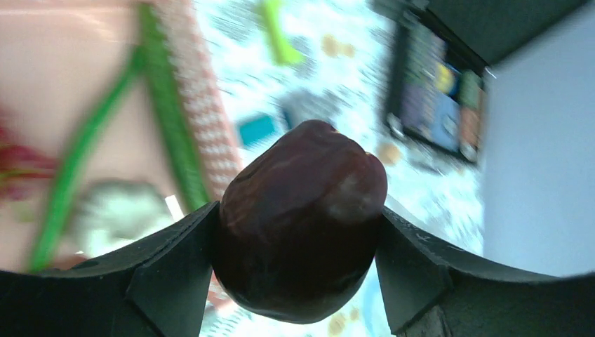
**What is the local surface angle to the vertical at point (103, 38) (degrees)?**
about 90°

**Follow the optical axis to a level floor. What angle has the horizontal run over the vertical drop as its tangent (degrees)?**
about 36°

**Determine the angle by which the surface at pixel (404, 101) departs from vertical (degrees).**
about 57°

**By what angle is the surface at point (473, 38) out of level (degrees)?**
about 63°

